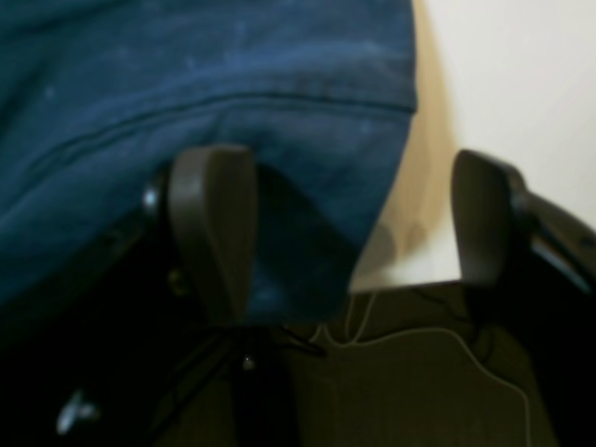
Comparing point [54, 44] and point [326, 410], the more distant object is point [326, 410].
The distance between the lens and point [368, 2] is 13 cm.
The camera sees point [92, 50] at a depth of 14 cm.
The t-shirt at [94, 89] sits 14 cm from the camera.
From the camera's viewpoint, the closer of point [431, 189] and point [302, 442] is point [431, 189].
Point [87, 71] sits 14 cm from the camera.
